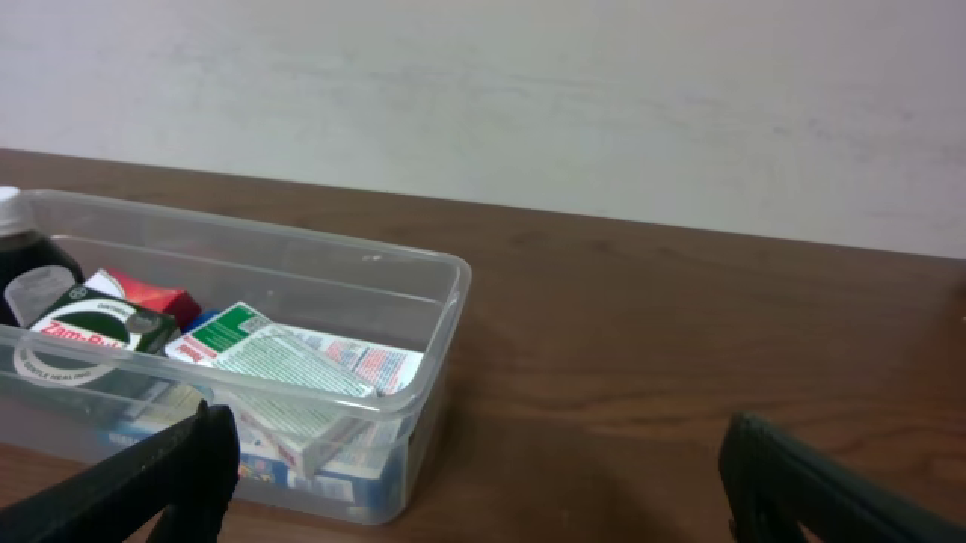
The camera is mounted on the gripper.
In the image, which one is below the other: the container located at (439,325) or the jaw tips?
The jaw tips appear below the container located at (439,325) in the image.
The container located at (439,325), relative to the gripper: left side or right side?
Left, that's it.
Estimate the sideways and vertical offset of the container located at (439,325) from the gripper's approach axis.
Move the gripper 0.020 m left and 0.056 m down.
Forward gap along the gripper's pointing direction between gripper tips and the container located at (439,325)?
I'd say 0.140 m.
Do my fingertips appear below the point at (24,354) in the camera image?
Yes.
